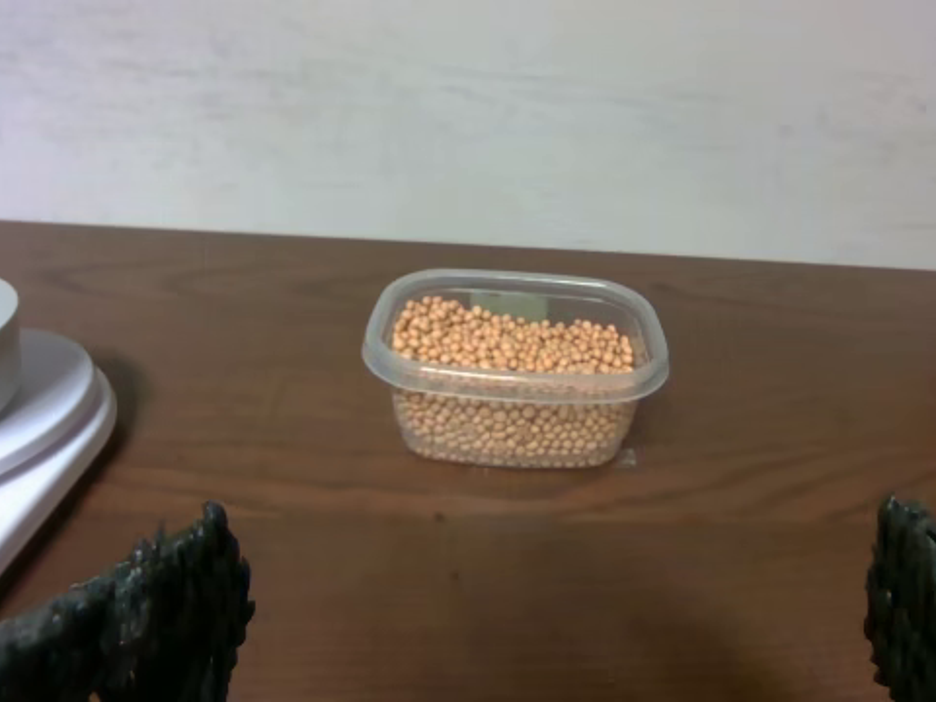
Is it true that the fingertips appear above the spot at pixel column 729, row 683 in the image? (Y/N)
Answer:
Y
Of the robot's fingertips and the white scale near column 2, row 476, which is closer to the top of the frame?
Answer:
the white scale near column 2, row 476
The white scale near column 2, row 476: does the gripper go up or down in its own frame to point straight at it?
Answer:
down
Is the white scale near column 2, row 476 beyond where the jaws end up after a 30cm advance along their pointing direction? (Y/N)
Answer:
N
